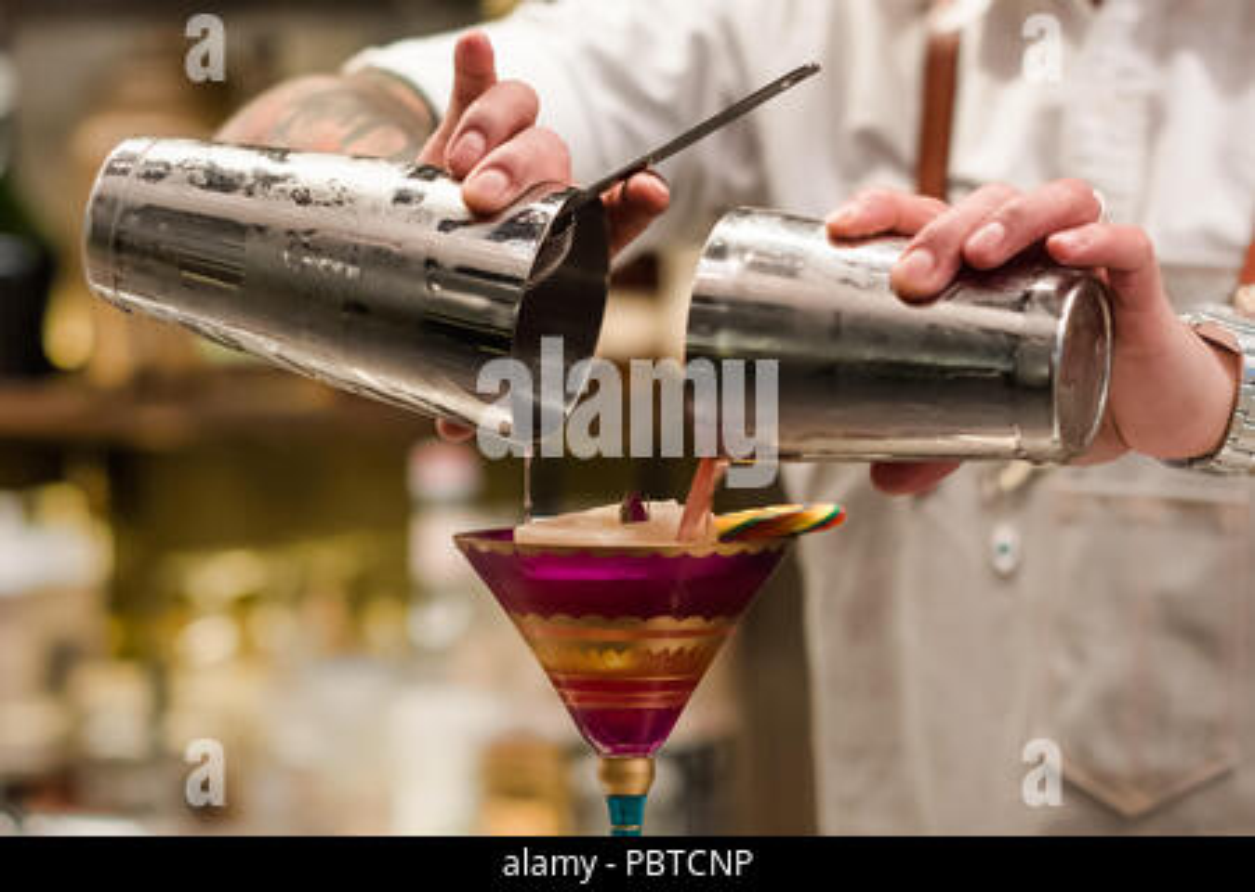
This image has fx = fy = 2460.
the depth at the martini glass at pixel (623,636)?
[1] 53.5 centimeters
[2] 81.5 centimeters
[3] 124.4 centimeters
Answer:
2
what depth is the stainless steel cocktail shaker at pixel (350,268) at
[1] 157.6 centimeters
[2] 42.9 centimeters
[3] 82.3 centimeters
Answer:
3
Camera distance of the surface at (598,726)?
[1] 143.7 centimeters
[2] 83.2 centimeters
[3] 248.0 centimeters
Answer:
2
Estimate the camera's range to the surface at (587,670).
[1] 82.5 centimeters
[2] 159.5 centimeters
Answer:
1
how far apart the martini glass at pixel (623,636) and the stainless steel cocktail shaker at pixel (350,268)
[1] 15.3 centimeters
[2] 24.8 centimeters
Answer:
1
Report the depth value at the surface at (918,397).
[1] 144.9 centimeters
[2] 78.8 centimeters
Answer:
2
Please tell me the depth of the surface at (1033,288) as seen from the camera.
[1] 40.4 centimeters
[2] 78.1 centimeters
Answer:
2
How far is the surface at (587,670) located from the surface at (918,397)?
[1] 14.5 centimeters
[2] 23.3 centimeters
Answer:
1
